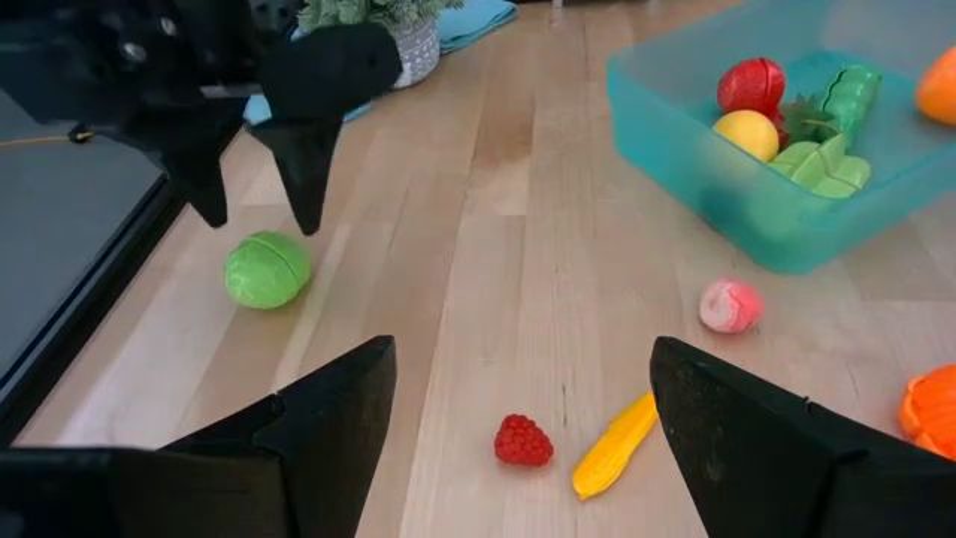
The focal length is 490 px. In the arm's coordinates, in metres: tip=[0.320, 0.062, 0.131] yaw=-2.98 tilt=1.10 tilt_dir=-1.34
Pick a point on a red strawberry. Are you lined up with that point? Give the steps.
Red strawberry: at (523, 443)
Spot straight below the gripper: (549, 527)
Gap right in the image ≈ -0.009 m
Gap up in the image ≈ 0.033 m
Image right, in the arm's axes = (cos(yaw), sin(yaw)) = (cos(-2.98), sin(-2.98)) = (-0.987, -0.161)
Image up, in the arm's axes = (-sin(yaw), cos(yaw)) = (0.161, -0.987)
Move = gap right · image right + gap up · image up = -0.009 · (-0.987, -0.161) + 0.033 · (0.161, -0.987) = (0.014, -0.031) m
Goal = tip + move = (0.320, 0.062) + (0.014, -0.031) = (0.334, 0.031) m
Length of the move = √(0.014² + (-0.031)²) = 0.034 m
Lined up (within 0.02 m)? 0.034 ≥ 0.02, so no
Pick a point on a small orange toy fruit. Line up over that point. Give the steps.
Small orange toy fruit: at (928, 408)
Spot straight below the gripper: (549, 527)
Gap right in the image ≈ 0.164 m
Gap up in the image ≈ 0.037 m
Image right, in the arm's axes = (cos(yaw), sin(yaw)) = (cos(-2.98), sin(-2.98)) = (-0.987, -0.161)
Image up, in the arm's axes = (-sin(yaw), cos(yaw)) = (0.161, -0.987)
Move = gap right · image right + gap up · image up = 0.164 · (-0.987, -0.161) + 0.037 · (0.161, -0.987) = (-0.156, -0.063) m
Goal = tip + move = (0.320, 0.062) + (-0.156, -0.063) = (0.164, -0.001) m
Length of the move = √((-0.156)² + (-0.063)²) = 0.168 m
Already lined up (within 0.02 m)? 0.168 ≥ 0.02, so no
